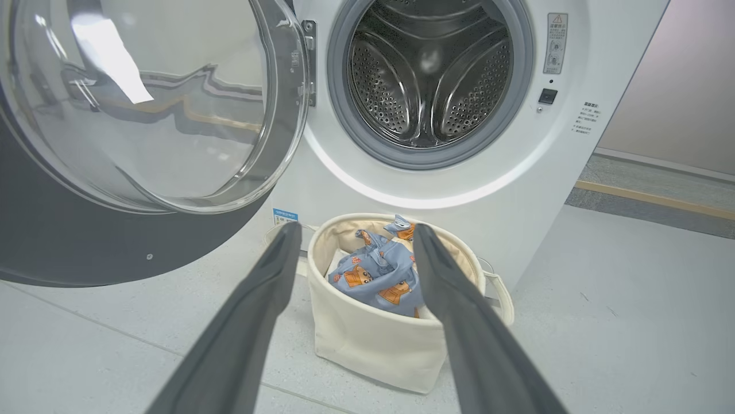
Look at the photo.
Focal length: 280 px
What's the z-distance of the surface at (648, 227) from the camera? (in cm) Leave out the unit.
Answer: 103.7
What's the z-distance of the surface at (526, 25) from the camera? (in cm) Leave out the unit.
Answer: 39.8
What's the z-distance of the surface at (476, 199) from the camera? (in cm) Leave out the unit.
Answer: 55.3
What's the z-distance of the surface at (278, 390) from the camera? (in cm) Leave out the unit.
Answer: 50.9
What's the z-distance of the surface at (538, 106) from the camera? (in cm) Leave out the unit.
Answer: 45.5
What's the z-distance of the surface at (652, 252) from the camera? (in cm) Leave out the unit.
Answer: 91.6
